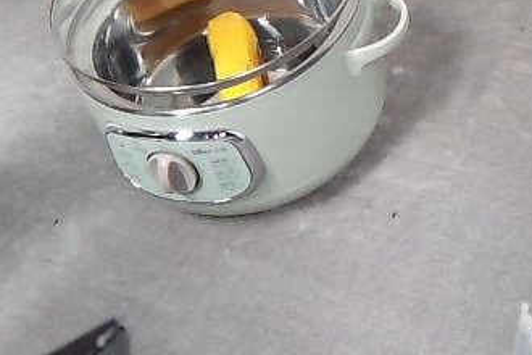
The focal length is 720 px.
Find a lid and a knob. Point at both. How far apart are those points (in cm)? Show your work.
Lid: at (220, 26), depth ≈ 61.1 cm
Knob: at (173, 171), depth ≈ 51.4 cm
Difference in the image plane ≈ 12.7 cm
Depth difference = 61.1 - 51.4 = 9.7 cm
Total distance = √(difference in the image plane² + depth difference²) = √(12.7² + 9.7²) = 16.0 cm
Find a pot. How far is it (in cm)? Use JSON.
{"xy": [242, 142], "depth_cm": 50.3}
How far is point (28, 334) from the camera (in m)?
0.567
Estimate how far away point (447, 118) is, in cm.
62.1
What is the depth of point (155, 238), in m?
0.603
